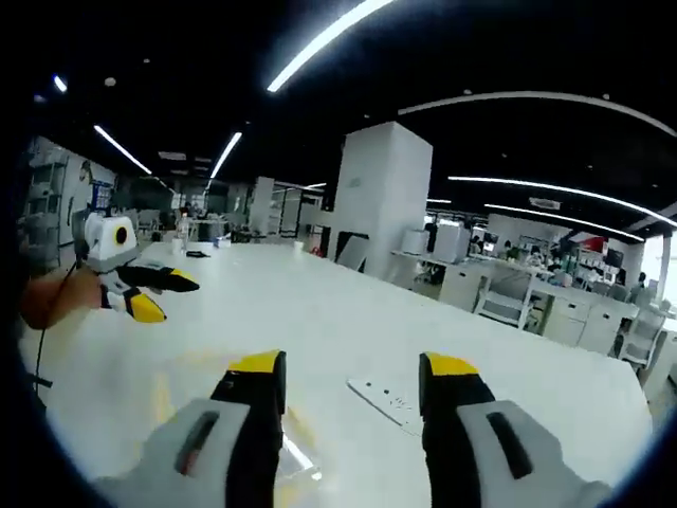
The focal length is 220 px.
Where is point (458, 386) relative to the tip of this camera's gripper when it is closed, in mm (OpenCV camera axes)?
(31, -5, -58)

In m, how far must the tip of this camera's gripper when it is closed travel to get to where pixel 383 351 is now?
0.37

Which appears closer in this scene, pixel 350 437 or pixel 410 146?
pixel 350 437

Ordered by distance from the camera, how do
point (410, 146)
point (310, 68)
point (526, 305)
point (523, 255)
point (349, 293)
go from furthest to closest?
point (523, 255)
point (410, 146)
point (310, 68)
point (526, 305)
point (349, 293)

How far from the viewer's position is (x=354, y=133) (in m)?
3.42

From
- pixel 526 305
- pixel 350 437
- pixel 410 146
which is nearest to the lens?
pixel 350 437

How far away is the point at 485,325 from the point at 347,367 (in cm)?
53.2

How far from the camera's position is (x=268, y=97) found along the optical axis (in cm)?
259.0

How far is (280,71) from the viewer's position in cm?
177.9

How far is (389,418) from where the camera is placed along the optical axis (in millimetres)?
264

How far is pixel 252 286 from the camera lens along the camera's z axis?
0.75m

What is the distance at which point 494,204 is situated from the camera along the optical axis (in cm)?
494.6

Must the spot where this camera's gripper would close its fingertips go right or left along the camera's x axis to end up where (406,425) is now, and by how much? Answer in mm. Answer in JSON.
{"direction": "right", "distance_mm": 69}

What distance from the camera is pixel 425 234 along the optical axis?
8.764 feet

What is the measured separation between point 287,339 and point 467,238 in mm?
2419

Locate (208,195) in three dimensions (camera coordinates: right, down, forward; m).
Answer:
(-4.145, -1.836, 5.405)

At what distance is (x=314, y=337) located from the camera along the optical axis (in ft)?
1.60

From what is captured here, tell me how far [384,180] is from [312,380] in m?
2.93

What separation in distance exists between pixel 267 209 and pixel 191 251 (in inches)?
220.98

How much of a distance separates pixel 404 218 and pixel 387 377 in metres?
3.12

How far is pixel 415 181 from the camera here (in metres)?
3.30

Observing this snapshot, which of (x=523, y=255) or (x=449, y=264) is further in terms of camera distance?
(x=523, y=255)

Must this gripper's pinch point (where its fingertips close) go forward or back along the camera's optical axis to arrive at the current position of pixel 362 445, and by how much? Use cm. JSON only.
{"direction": "forward", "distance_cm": 8.2}

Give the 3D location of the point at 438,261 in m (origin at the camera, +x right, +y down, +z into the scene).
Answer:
(0.937, 0.042, 2.258)

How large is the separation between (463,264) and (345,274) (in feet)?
5.54

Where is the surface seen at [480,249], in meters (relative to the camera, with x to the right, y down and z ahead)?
(3.836, -0.257, 5.798)
